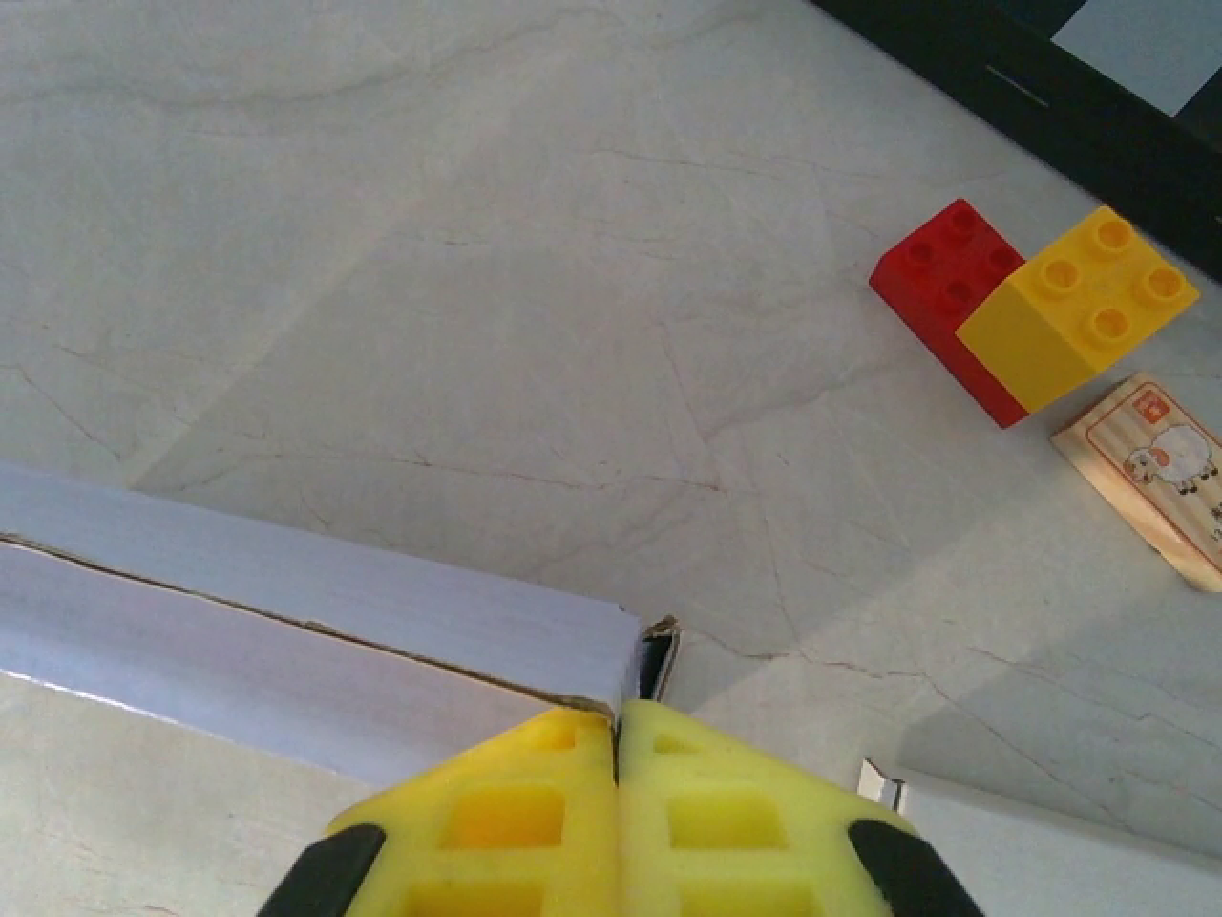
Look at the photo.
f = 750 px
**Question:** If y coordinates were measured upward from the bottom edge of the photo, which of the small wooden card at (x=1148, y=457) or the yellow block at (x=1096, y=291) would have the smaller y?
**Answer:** the small wooden card

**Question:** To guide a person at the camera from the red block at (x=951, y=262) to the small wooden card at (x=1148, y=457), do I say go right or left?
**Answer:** right

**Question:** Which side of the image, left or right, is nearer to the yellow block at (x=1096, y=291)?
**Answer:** right

